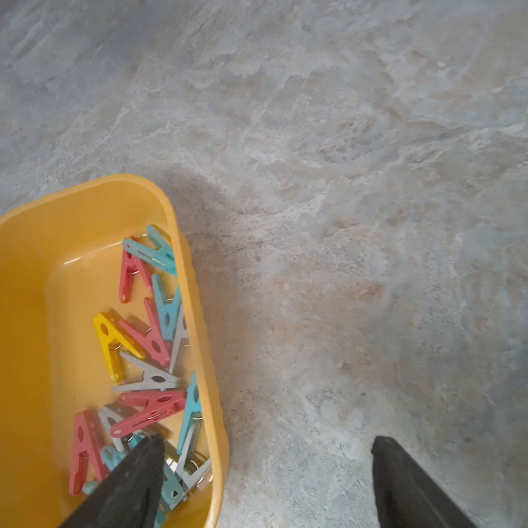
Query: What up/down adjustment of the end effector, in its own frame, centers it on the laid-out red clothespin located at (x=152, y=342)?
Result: Down 6.3 centimetres
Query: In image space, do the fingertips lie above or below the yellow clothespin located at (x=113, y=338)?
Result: Below
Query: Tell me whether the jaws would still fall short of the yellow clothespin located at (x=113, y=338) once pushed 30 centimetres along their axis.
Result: No
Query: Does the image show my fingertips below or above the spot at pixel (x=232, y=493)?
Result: Above
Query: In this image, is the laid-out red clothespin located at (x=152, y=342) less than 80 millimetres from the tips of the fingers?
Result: No
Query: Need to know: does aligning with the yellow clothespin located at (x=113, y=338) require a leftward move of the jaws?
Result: Yes
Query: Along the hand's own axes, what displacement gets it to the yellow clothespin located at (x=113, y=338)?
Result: Left 12.9 centimetres; down 6.3 centimetres; forward 13.8 centimetres
